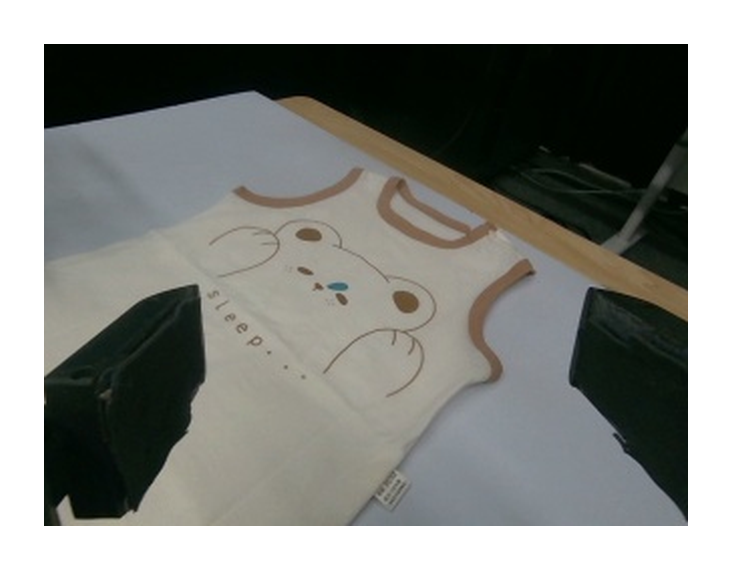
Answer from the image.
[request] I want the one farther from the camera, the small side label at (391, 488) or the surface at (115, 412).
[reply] The small side label at (391, 488).
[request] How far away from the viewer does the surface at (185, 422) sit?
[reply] 8.2 cm.
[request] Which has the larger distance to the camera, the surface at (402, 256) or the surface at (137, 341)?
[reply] The surface at (402, 256).
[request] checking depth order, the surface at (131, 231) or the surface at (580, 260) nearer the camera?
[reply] The surface at (131, 231).
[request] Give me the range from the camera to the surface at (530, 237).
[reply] 47.5 cm.
